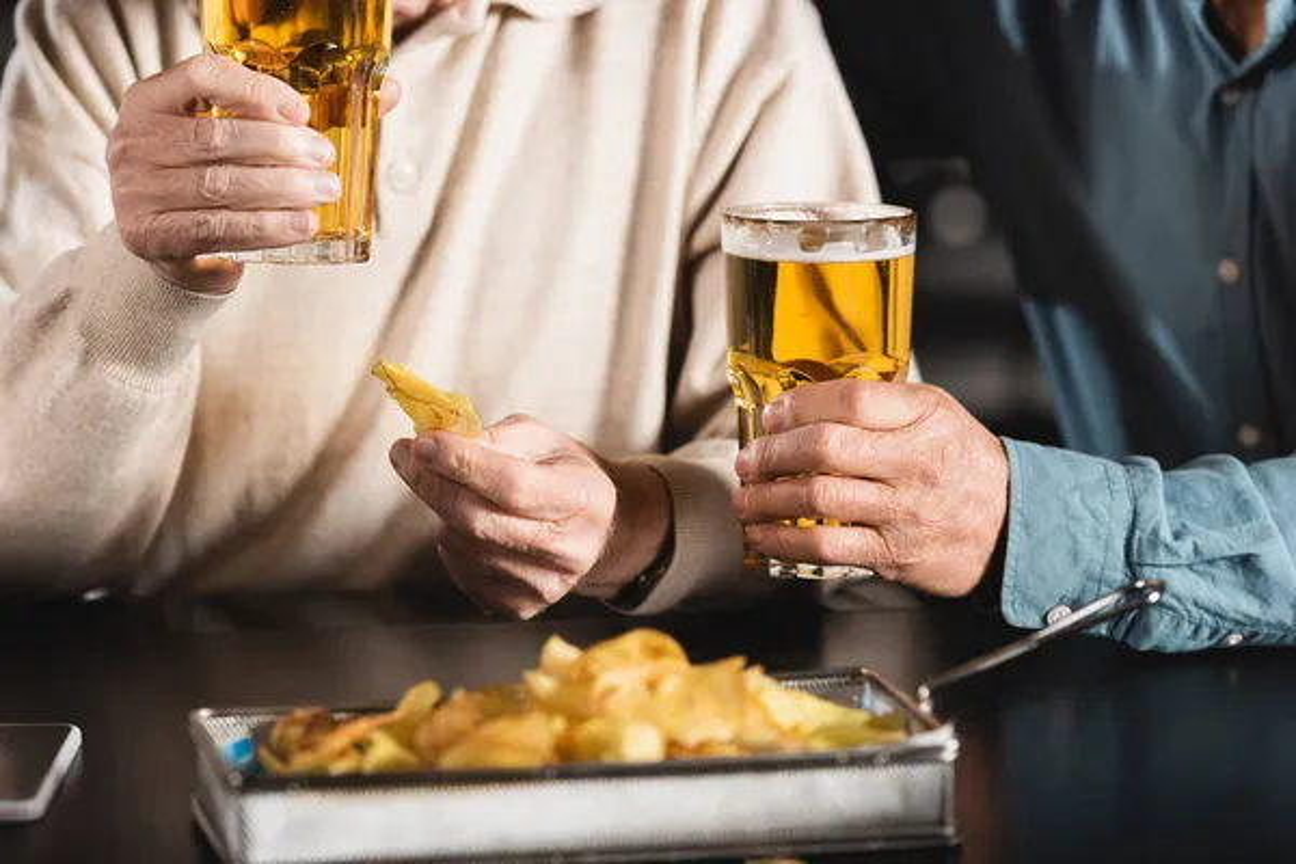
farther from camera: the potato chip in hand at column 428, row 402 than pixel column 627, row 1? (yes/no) no
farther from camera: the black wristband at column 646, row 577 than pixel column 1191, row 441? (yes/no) no
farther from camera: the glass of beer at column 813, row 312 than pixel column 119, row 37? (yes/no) no
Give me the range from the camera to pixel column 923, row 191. The camera is 156.3 centimeters from pixel column 923, row 191.
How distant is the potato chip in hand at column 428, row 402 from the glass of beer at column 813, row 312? Just about 15.5 centimeters.
